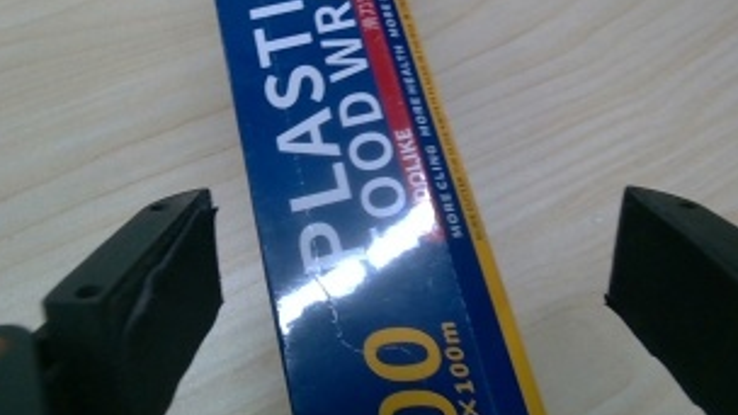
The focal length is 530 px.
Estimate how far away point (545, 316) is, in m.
0.17
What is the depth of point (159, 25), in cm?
18.7
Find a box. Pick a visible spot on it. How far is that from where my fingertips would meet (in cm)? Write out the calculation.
Where the fingertips would meet: pixel (412, 214), depth ≈ 11.2 cm
Box: pixel (372, 197), depth ≈ 11.5 cm
Forward = object depth − fingertip depth = 11.5 − 11.2 = 0.3 cm
Right of the fingertips ≈ -0.8 cm
Down from the fingertips ≈ -0.4 cm
Distance = √(forward² + right² + down²) = √(0.3² + (-0.8)² + (-0.4)²) = 0.9 cm
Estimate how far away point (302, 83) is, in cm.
12.4
